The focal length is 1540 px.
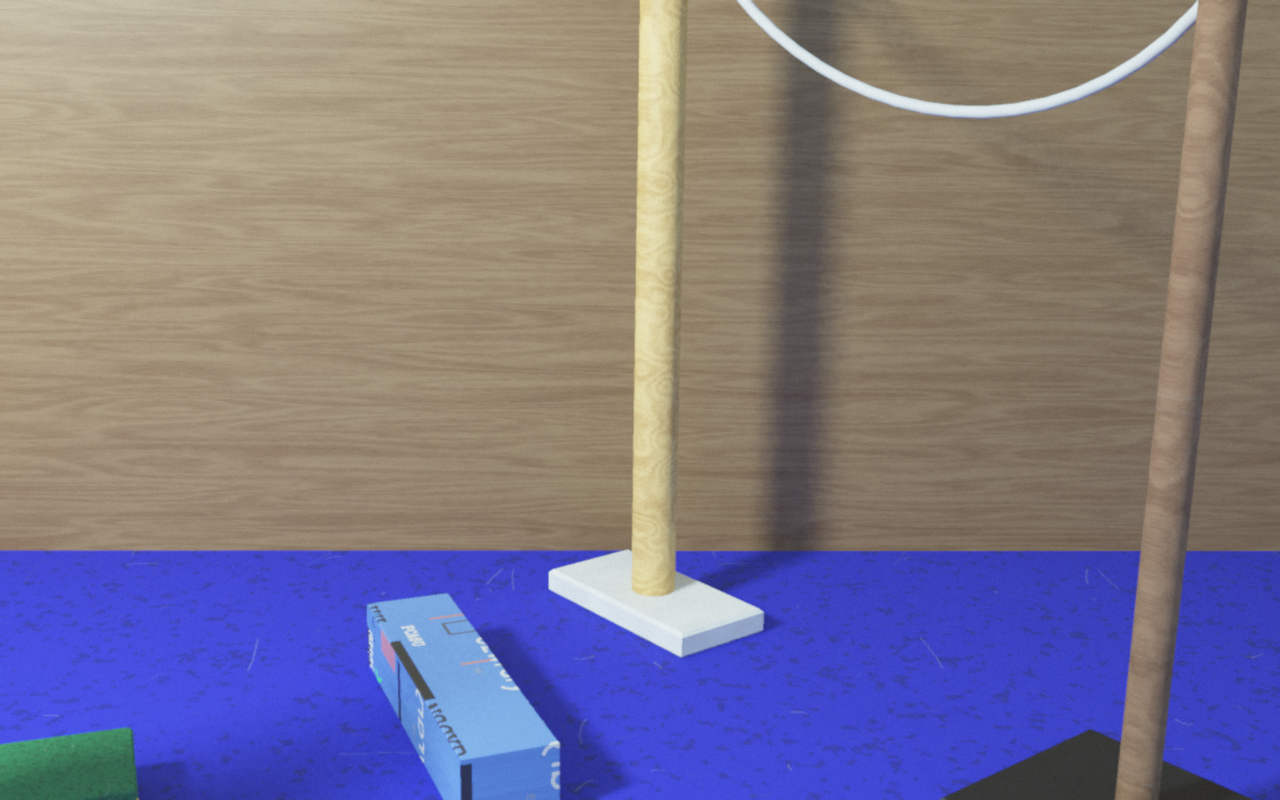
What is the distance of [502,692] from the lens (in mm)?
729

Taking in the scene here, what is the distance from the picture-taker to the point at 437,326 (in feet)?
3.208

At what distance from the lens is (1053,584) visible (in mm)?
974

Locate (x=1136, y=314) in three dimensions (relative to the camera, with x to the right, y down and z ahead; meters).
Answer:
(0.321, -0.055, 0.994)

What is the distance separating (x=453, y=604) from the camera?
83.3 centimetres

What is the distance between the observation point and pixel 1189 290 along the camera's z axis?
1.974 feet

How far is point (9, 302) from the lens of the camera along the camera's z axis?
963mm

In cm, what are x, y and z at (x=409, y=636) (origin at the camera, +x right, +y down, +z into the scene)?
(-11.9, 12.2, 79.1)

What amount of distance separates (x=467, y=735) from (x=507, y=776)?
2.7cm

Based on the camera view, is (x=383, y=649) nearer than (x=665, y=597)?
Yes

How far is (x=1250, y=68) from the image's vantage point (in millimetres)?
957

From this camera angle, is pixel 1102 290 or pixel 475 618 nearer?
pixel 475 618

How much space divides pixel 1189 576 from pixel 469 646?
19.23 inches

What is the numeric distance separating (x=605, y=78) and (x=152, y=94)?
0.275 meters

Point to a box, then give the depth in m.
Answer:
(460, 703), 0.717 m

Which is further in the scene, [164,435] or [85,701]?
[164,435]

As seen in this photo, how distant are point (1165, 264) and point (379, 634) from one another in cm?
54.8

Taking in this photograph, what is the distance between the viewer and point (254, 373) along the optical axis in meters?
0.981
